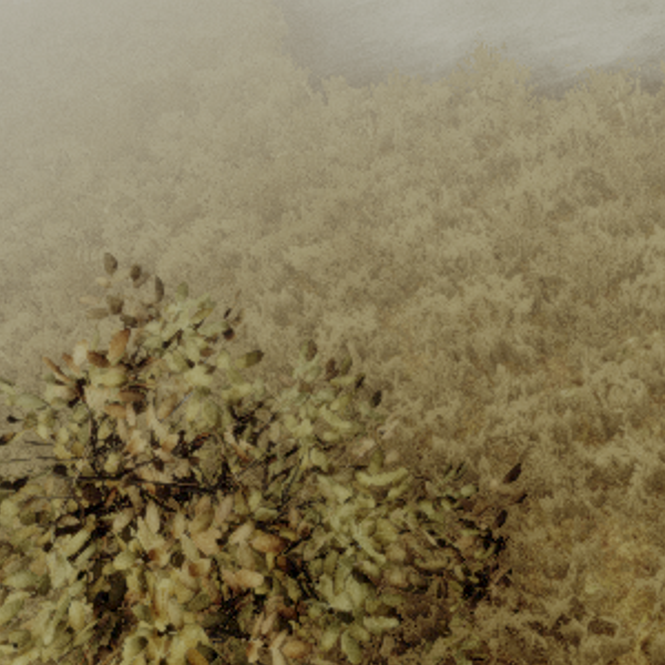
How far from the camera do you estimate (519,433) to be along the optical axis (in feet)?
16.0

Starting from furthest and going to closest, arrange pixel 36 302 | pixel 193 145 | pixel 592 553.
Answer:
pixel 193 145 > pixel 36 302 > pixel 592 553

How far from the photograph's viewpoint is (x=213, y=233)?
9100 millimetres

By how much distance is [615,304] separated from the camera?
527 cm

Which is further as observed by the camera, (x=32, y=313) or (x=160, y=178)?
(x=160, y=178)

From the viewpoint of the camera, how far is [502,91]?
334 inches

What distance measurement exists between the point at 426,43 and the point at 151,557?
37.0 ft

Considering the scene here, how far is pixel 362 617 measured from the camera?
290 cm

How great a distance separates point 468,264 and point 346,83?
6.46 metres

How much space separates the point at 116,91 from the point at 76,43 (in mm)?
5441

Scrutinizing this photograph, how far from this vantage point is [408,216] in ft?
25.0

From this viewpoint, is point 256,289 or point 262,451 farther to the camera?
point 256,289

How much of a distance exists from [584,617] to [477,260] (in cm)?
360

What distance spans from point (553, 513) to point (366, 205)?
441cm

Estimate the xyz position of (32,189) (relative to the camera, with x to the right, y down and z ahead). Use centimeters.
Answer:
(-491, -237, 1230)

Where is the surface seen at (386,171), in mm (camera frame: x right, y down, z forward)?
(696, -1947, 8566)

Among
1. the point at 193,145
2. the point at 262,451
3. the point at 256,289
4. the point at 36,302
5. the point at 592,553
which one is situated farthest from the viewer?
the point at 193,145

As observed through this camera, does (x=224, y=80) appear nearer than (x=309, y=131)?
No

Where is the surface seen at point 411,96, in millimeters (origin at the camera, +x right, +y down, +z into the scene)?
(1062, -3068, 9159)

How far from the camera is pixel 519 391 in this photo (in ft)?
17.6

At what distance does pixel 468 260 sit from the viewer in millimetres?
6477

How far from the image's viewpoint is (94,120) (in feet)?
47.1

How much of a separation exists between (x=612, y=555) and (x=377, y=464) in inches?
81.3
